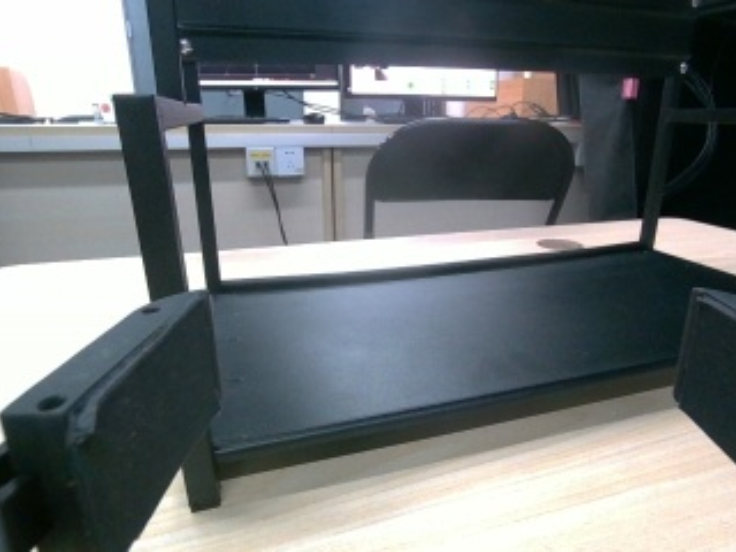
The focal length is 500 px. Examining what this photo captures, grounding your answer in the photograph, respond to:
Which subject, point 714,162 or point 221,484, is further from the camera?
point 714,162

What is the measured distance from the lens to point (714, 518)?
0.165 meters

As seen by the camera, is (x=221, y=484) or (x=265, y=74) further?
(x=265, y=74)

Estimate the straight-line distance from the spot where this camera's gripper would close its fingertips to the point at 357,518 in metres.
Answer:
0.099

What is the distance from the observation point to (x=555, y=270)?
0.396 metres

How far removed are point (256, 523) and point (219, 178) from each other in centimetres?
145.4

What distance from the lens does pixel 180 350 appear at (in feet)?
0.281

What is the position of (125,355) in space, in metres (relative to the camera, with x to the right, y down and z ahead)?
(-0.035, 0.011, 0.074)

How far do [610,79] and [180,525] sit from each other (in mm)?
1630

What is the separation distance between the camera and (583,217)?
5.732 ft

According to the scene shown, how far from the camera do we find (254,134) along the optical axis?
1504 mm

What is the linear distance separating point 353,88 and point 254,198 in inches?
24.05

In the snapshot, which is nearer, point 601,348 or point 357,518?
point 357,518

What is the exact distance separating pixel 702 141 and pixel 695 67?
20.9 centimetres

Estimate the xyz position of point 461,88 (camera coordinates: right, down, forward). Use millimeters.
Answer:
(362, -726, 1920)

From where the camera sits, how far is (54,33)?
315.5 centimetres

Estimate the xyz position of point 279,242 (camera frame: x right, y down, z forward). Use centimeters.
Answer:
(-28.2, -10.7, 163.0)

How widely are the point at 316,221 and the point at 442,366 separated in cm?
142.4

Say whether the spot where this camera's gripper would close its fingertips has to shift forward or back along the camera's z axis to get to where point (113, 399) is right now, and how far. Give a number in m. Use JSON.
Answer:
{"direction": "back", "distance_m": 0.045}

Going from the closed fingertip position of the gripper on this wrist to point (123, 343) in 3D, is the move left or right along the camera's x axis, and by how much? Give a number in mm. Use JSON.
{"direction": "left", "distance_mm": 53}

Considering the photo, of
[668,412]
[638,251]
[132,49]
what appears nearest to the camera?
[668,412]

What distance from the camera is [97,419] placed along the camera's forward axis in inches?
2.50

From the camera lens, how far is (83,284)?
426 mm

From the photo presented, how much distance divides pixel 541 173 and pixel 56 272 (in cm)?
92.4

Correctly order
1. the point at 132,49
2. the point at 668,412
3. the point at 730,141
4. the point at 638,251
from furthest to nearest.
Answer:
the point at 132,49 > the point at 730,141 > the point at 638,251 > the point at 668,412

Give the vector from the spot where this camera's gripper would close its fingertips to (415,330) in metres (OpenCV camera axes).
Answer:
(0.011, 0.024, 0.179)

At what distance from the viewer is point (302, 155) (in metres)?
1.563
